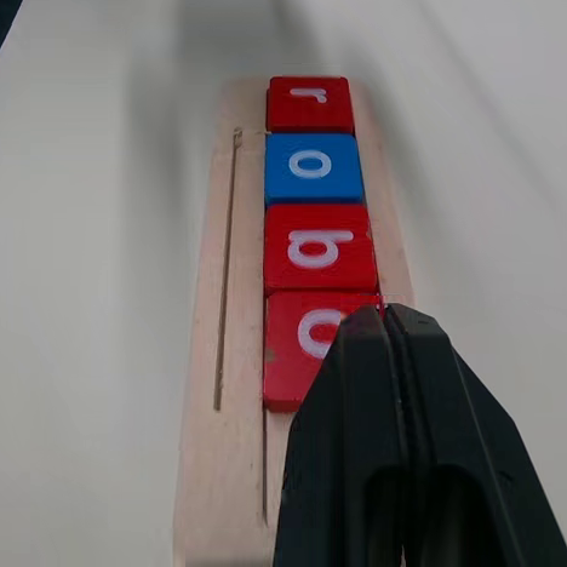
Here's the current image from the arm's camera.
<question>Checking: how far is the red letter block @ (318, 242) from my camera right now? Give it in centimeters.</question>
<answer>14.3 centimetres.</answer>
<question>What gripper opening do I need for the red letter block @ (318, 242)? Give it in centimeters.</question>
<answer>3.2 centimetres.</answer>
